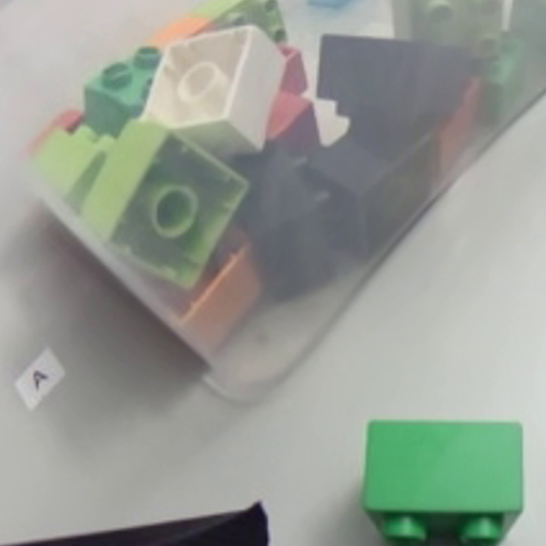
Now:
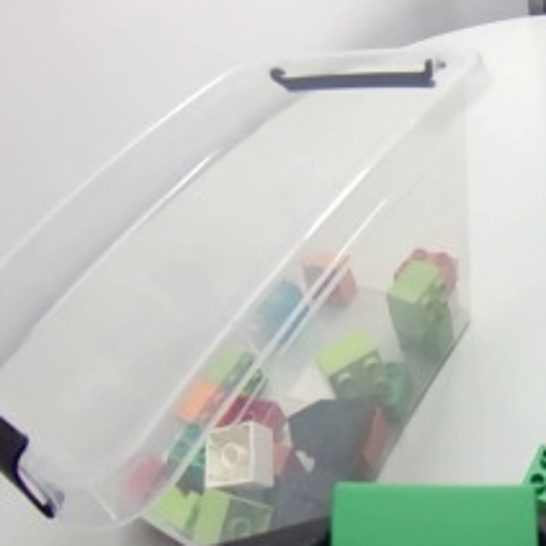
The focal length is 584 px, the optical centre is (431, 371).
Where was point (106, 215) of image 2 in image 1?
out of view
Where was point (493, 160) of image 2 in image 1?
out of view
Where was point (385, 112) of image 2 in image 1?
out of view
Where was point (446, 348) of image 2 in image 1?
out of view
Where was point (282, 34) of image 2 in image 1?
out of view
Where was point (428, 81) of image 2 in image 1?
out of view
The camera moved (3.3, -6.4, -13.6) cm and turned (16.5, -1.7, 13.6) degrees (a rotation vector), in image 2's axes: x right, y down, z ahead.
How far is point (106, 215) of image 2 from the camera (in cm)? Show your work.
Match in image 1: out of view, so can't triangulate
Depth by eye ≈ 28.2 cm
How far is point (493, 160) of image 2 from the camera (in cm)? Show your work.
Match in image 1: out of view, so can't triangulate
Depth by eye ≈ 52.4 cm
